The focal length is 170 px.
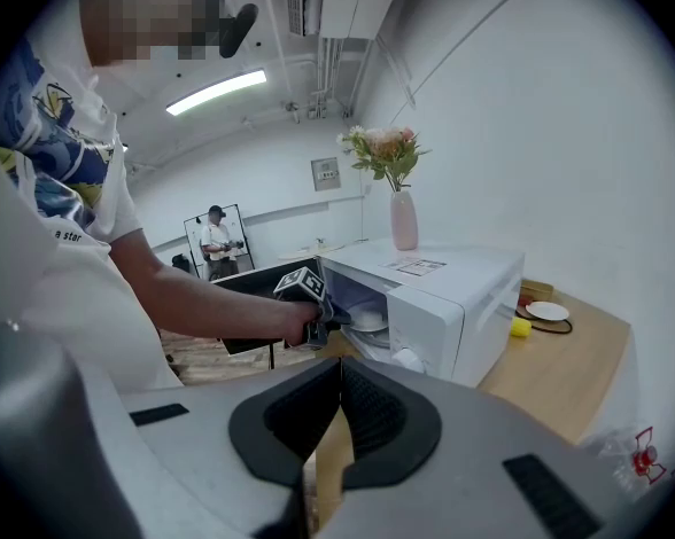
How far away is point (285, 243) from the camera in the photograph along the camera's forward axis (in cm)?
310.1

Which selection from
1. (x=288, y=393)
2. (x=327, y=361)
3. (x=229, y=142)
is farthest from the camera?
(x=229, y=142)

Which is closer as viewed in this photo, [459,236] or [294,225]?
[459,236]

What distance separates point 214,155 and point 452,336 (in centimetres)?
397.3

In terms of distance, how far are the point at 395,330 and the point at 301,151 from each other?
342.1 cm

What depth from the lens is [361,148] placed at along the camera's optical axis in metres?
0.36

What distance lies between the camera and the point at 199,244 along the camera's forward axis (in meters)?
2.76

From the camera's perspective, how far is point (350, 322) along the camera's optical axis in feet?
1.43

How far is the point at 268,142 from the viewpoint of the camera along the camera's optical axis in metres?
2.59

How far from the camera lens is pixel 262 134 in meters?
2.53

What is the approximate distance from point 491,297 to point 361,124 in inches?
136.63

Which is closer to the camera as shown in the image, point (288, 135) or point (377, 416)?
point (377, 416)

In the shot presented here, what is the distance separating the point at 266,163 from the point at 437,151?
2762 mm

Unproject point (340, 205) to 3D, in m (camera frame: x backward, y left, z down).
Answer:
(-3.091, -0.050, -1.175)

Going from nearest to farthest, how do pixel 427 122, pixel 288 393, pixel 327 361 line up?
pixel 288 393 → pixel 327 361 → pixel 427 122

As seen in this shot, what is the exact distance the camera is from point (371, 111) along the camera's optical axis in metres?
1.98

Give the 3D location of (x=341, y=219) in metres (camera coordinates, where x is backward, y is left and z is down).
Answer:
(-3.157, -0.073, -0.930)

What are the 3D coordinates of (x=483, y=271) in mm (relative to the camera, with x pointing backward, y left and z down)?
(-186, -191, 2)

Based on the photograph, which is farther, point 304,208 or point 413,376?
point 304,208

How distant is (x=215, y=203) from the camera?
270.1cm

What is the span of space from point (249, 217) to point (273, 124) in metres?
1.77

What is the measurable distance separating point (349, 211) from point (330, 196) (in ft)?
1.48

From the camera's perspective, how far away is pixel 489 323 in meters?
0.17
